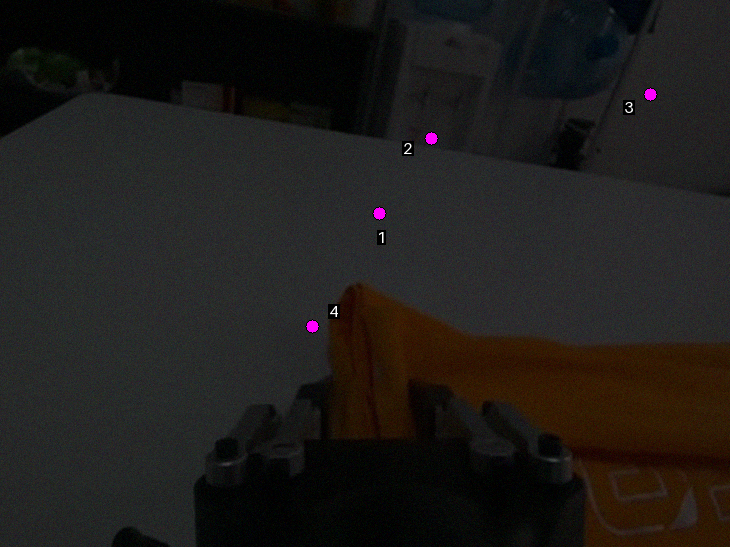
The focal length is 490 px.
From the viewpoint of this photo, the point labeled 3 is 1.99 m away.
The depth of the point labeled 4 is 0.25 m.
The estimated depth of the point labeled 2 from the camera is 1.62 m.
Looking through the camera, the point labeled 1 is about 0.38 m away.
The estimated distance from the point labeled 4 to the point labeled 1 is 0.15 m.
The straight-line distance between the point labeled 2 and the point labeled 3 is 1.04 m.
